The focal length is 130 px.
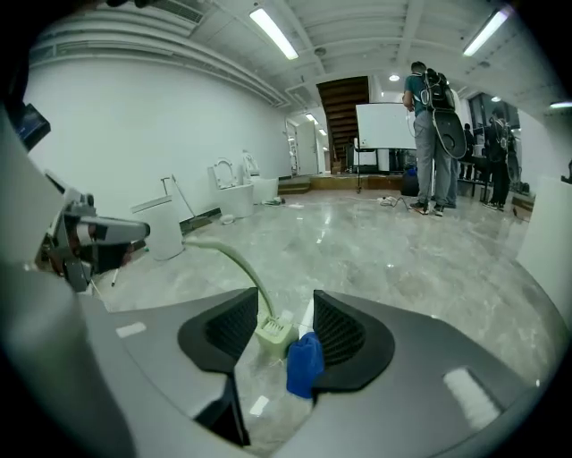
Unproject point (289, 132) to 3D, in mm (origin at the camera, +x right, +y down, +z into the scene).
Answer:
(116, -3248, 4263)

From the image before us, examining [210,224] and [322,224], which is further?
[210,224]

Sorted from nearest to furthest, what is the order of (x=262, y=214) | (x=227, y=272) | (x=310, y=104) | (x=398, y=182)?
(x=227, y=272) < (x=262, y=214) < (x=398, y=182) < (x=310, y=104)

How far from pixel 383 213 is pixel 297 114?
180.21 inches

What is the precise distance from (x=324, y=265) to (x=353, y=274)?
0.147m

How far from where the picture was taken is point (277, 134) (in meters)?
3.479

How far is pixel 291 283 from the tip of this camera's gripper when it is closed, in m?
0.511

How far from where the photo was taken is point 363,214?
1.236 m

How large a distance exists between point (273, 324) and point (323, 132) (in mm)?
7797

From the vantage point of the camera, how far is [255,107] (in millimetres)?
2553

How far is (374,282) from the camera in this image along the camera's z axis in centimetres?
48.7

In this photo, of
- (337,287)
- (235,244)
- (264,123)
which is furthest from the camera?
(264,123)

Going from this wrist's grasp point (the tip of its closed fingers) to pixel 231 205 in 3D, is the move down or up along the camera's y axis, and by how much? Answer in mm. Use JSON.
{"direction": "up", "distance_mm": 283}

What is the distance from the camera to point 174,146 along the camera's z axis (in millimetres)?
1339

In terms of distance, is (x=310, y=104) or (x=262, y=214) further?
(x=310, y=104)

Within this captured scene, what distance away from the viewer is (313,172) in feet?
15.225

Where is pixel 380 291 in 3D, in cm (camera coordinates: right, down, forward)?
(37.5, 26.7, 43.9)

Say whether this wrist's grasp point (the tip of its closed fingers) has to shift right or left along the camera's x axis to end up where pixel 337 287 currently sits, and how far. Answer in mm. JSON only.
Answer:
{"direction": "right", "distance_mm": 220}

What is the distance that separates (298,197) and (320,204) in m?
0.764

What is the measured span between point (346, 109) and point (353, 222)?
12.563 ft

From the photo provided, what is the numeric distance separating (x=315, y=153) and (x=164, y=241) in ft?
15.738

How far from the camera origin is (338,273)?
58.2 centimetres

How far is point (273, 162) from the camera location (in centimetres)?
346.4

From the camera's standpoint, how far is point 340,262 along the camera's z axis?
25.56 inches

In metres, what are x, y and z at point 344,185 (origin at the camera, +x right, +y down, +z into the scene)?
(1.288, -0.846, 2.763)

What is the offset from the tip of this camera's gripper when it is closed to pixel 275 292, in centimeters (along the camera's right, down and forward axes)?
(-3.6, 23.6, 42.2)

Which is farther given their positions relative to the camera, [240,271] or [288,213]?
[288,213]
